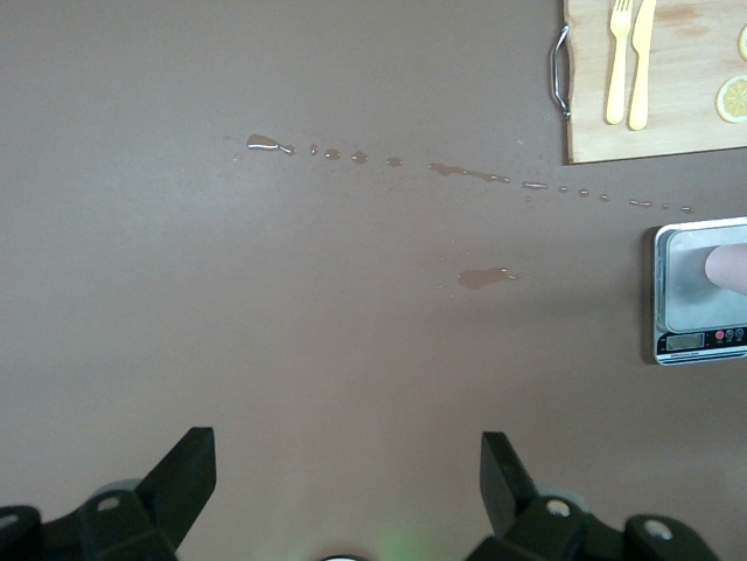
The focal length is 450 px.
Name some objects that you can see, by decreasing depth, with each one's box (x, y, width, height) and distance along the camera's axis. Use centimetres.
1. silver digital kitchen scale: [652, 217, 95, 149]; 62.2 cm
2. wooden cutting board: [565, 0, 182, 164]; 58.2 cm
3. yellow knife: [629, 0, 27, 131]; 57.4 cm
4. yellow fork: [606, 0, 27, 124]; 57.1 cm

